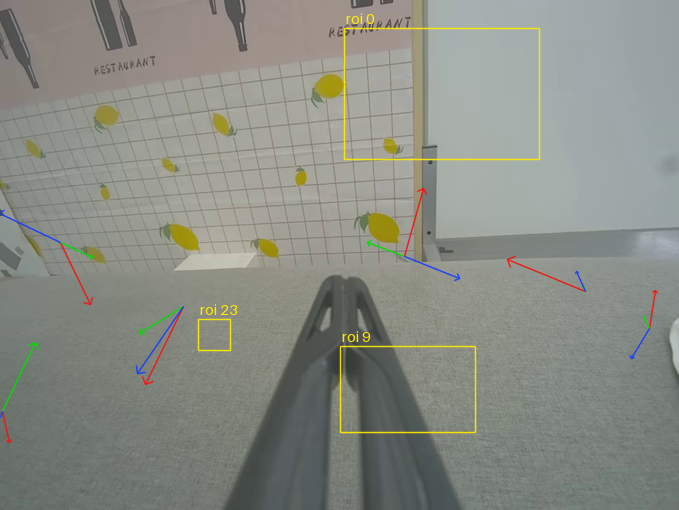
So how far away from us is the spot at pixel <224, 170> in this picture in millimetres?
The range from the camera to the spot at pixel <224, 170> is 872 mm.
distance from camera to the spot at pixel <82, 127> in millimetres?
Measured from the camera, the spot at pixel <82, 127> is 866 mm away.
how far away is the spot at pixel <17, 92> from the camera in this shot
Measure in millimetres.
The z-distance from the camera to the spot at pixel <17, 92> is 839 mm.
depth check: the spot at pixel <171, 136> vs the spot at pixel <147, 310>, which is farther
Of the two, the spot at pixel <171, 136> and the spot at pixel <147, 310>, the farther is the spot at pixel <171, 136>.
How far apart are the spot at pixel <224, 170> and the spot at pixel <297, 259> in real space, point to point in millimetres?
The actual distance between the spot at pixel <224, 170> and the spot at pixel <297, 259> is close to 296 mm.
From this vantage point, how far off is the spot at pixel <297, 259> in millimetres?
The camera sees the spot at pixel <297, 259> at a depth of 953 mm.
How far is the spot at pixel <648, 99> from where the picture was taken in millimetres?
The camera's distance to the spot at pixel <648, 99> comes out to 822 mm.
